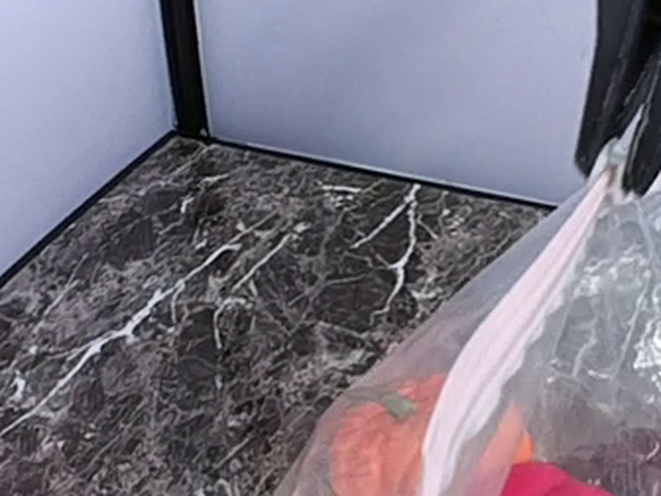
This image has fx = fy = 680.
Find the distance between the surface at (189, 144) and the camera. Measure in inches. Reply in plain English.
Its depth is about 29.4 inches.
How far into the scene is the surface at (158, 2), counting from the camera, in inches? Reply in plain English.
The camera is 28.4 inches from the surface at (158, 2).
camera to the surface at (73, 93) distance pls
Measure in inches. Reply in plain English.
About 25.3 inches.
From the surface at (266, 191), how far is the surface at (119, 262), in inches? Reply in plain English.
Straight line: 6.5 inches.
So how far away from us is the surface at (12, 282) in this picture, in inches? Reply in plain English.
22.4 inches, roughly.
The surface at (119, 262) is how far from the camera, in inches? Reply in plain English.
It's about 23.2 inches away.
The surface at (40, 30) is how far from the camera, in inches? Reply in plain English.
Depth: 22.7 inches.
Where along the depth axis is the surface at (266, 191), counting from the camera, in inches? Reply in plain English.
That's 26.2 inches.
